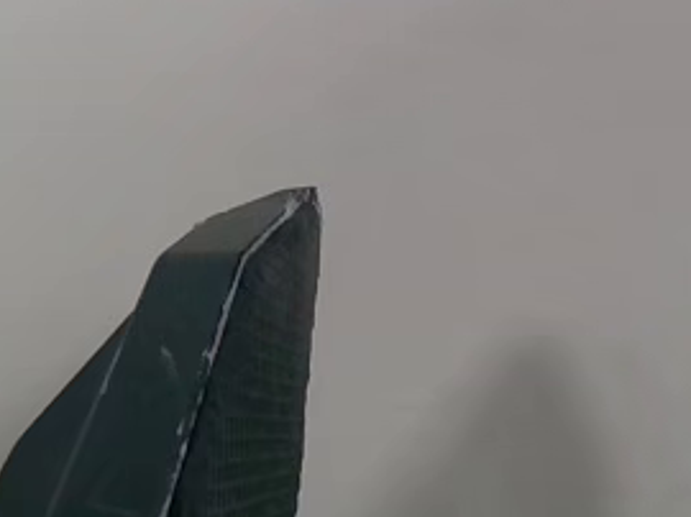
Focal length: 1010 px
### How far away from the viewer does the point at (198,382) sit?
Somewhere near 6.9cm.

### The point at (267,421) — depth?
About 8.1cm from the camera.

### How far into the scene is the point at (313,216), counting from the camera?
It's roughly 11.0cm from the lens.

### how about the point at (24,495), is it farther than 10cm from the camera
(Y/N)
N.

